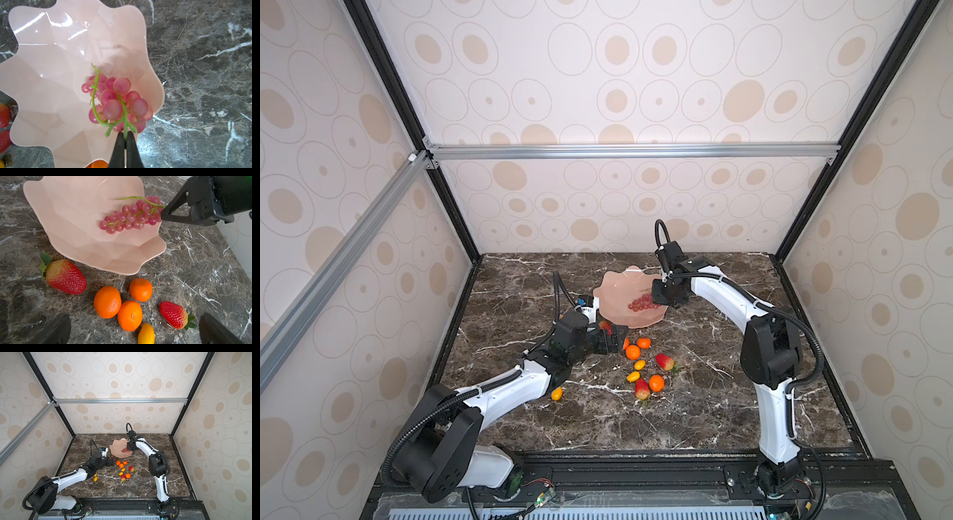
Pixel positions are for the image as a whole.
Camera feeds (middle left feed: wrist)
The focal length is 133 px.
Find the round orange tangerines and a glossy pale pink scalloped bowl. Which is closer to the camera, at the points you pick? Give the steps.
Round orange tangerines: at (107, 302), depth ≈ 19.9 cm
Glossy pale pink scalloped bowl: at (69, 199), depth ≈ 25.8 cm
Depths: 19.9 < 25.8
Closer to the camera: round orange tangerines
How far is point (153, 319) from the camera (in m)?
0.256
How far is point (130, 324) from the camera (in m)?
0.205
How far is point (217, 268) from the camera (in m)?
0.445
